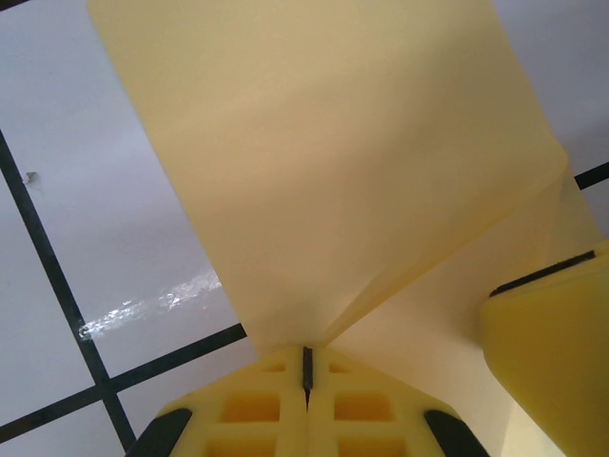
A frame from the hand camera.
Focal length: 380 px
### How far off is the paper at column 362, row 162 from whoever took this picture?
98 mm

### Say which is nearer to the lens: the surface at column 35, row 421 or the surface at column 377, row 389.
the surface at column 377, row 389

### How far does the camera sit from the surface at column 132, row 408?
95 mm

